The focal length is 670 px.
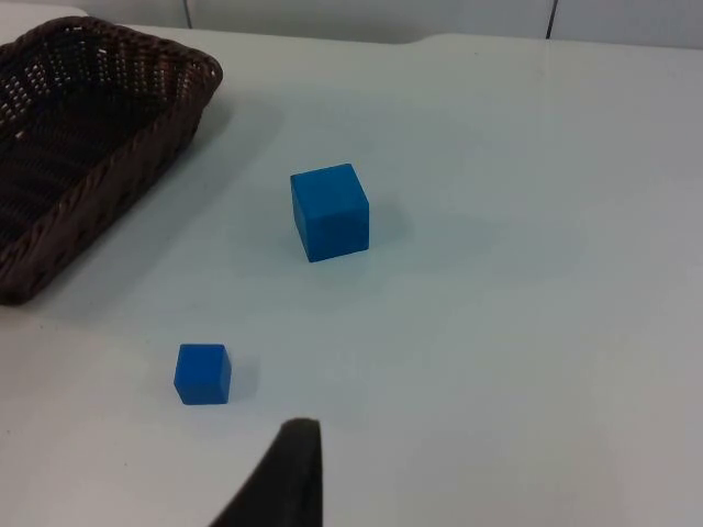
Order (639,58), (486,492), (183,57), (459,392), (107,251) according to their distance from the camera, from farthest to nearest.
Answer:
(639,58) > (183,57) > (107,251) > (459,392) > (486,492)

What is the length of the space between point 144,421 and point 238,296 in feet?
0.37

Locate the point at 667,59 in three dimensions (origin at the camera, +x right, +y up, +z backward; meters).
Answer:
(0.325, 0.229, -0.692)

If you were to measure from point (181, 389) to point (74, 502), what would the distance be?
0.290 ft

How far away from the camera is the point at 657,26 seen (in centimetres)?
69.3

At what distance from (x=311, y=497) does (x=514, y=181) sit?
0.52m

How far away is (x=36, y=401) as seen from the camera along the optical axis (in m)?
0.45

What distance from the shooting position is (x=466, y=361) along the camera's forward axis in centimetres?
45.9

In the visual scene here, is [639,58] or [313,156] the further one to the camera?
[639,58]

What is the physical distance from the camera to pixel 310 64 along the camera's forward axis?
0.70m

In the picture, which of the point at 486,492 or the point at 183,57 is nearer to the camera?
the point at 486,492

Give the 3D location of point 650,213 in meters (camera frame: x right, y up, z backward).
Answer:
(0.244, 0.056, -0.550)

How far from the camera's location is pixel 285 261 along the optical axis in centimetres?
52.2

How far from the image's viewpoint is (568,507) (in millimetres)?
393

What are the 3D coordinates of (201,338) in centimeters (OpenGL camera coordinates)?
(-10.6, -4.0, -47.6)

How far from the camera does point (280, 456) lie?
0.10 m

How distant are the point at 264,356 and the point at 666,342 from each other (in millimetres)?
278

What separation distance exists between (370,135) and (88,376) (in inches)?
12.80

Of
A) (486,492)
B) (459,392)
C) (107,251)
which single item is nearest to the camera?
(486,492)

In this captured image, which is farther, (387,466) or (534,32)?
(534,32)

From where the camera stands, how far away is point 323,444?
16.59 inches

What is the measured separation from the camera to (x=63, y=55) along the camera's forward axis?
2.054 ft

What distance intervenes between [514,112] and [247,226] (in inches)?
11.12
